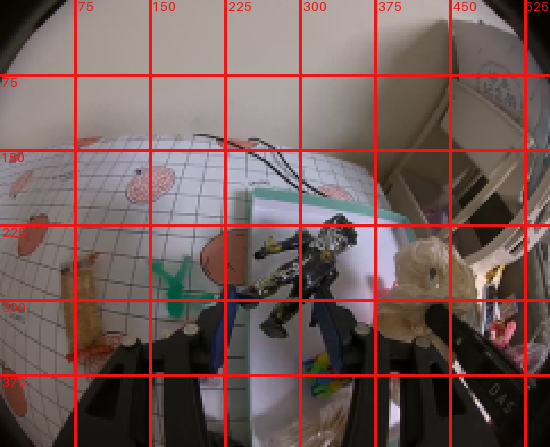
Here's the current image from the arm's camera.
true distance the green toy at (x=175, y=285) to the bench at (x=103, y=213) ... 0.138 meters
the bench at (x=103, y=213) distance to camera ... 0.189 meters
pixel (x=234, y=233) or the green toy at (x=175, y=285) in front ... the green toy at (x=175, y=285)
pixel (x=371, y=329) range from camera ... 0.076 meters
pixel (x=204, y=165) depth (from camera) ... 0.273 meters
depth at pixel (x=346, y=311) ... 0.091 meters
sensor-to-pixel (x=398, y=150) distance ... 0.391 meters
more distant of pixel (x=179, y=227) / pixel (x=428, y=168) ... pixel (x=428, y=168)
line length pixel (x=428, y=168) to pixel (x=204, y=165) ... 0.514 meters
